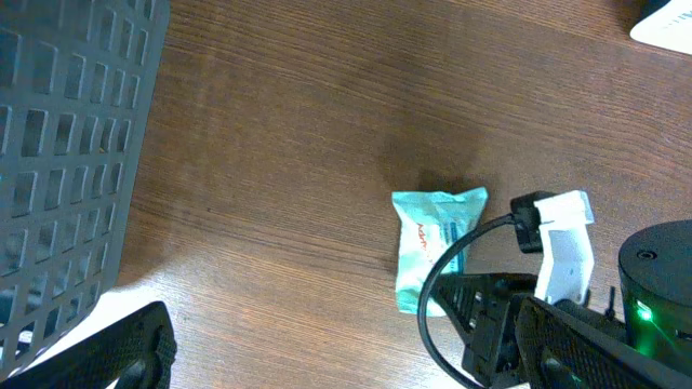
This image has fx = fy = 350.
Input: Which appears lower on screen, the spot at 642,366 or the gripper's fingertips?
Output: the spot at 642,366
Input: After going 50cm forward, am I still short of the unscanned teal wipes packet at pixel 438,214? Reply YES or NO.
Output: NO
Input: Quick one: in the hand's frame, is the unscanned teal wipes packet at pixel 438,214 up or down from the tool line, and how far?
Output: down 7.9cm
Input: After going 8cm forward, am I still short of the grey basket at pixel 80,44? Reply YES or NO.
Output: YES
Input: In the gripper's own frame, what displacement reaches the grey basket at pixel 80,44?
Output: left 17.0cm; up 6.1cm; forward 16.9cm
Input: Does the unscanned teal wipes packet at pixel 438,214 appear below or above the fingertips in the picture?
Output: above
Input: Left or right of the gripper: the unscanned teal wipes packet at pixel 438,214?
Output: right
